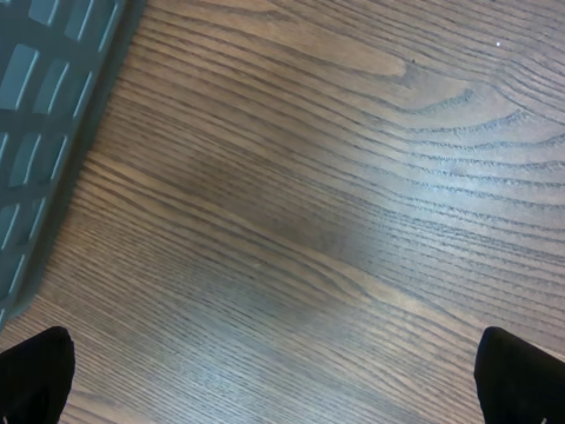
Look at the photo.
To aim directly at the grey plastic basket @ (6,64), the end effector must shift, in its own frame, up.
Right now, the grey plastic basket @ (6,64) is 14.2 centimeters from the gripper tips.
